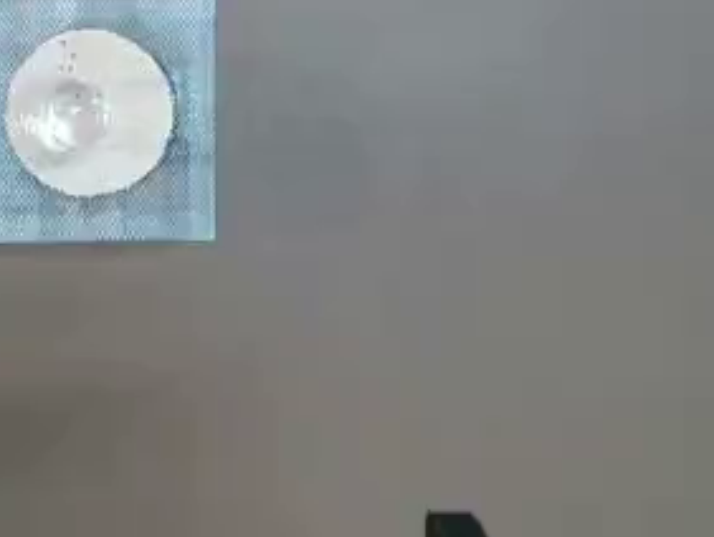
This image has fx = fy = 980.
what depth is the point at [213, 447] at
approx. 632 millimetres
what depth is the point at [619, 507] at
approx. 681 millimetres
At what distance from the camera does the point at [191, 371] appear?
approx. 623 millimetres
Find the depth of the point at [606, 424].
approx. 673 millimetres
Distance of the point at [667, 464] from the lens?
approx. 683 millimetres
